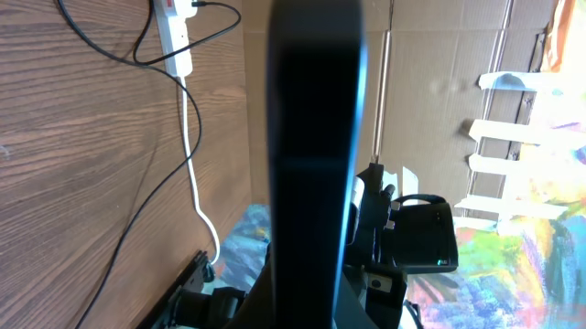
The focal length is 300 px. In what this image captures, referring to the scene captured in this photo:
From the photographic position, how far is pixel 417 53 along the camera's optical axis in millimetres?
868

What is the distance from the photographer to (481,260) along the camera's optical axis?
104.3cm

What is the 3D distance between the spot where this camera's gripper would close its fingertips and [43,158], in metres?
0.374

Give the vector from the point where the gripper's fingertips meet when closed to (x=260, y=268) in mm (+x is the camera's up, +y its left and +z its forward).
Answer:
(-386, 134, 1113)

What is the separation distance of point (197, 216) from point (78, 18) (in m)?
0.452

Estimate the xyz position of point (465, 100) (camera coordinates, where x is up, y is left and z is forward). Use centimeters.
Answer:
(19.2, -51.4, 88.4)

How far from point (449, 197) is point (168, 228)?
0.865 metres

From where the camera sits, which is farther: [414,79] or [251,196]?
[251,196]

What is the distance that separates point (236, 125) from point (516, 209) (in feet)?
3.094

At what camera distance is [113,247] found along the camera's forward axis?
1.464 ft

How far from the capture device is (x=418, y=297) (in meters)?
1.135

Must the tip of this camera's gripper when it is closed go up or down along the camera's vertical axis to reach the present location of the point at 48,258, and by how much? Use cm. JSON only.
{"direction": "down", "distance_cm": 7.7}

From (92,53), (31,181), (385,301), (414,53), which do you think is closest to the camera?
(385,301)

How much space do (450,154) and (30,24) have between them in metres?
1.007

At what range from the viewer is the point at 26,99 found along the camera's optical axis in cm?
31.4

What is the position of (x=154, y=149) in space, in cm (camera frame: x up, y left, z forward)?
(2.8, 24.9, 53.0)

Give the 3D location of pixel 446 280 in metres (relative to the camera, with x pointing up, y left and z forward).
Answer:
(-0.427, -0.567, 1.095)

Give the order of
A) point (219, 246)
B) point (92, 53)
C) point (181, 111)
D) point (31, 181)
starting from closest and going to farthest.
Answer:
point (31, 181) → point (92, 53) → point (181, 111) → point (219, 246)

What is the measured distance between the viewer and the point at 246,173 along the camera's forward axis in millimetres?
1018

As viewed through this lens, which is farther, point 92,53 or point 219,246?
point 219,246

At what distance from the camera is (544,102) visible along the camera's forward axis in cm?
84.7

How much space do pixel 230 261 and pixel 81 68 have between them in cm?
99.6

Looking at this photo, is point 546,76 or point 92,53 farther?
point 546,76

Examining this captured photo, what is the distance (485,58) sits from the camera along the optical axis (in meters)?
0.839

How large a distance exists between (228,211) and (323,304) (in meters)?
0.852

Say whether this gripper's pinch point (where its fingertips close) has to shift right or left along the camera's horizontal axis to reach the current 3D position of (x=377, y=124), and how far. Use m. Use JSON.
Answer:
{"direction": "right", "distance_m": 0.269}

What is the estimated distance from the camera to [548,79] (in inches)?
32.50
